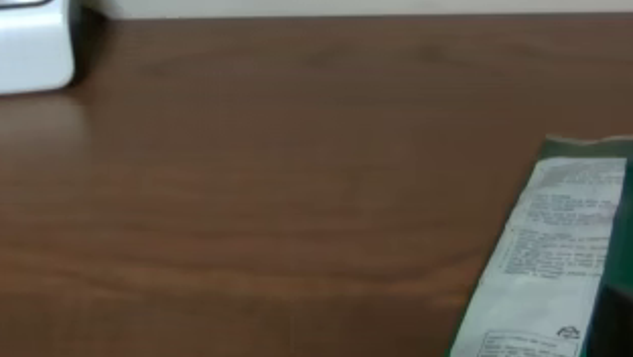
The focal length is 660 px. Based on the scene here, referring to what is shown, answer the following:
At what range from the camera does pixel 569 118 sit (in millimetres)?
460

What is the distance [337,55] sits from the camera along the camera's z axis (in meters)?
0.539

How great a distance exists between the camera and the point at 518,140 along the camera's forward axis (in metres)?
0.437

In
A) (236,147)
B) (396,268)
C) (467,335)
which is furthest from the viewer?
(236,147)

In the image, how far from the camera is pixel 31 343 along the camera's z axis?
0.989 feet

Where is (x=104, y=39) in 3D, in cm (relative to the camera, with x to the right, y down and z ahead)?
(-19.1, -12.5, 56.8)

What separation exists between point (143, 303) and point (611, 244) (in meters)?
0.220

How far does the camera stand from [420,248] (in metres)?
0.357

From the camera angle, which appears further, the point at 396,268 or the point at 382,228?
the point at 382,228

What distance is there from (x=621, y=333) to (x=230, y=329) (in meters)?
0.235

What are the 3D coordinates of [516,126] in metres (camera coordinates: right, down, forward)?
(0.132, -0.036, 0.453)

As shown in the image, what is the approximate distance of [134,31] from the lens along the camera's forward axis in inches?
22.82

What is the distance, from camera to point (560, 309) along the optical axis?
0.941ft

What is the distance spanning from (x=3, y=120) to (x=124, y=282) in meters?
0.202

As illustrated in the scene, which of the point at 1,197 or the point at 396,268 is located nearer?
the point at 396,268

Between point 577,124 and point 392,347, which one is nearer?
point 392,347

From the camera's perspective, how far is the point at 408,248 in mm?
357

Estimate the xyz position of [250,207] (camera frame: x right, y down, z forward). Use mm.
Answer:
(-39, 16, 381)

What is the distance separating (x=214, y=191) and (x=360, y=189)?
8.7 centimetres

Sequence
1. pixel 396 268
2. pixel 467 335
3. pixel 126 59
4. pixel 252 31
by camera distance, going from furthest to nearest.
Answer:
pixel 252 31, pixel 126 59, pixel 396 268, pixel 467 335

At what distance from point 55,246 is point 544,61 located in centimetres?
38.6

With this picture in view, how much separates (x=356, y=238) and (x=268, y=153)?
9.4 cm

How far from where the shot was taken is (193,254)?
13.78 inches
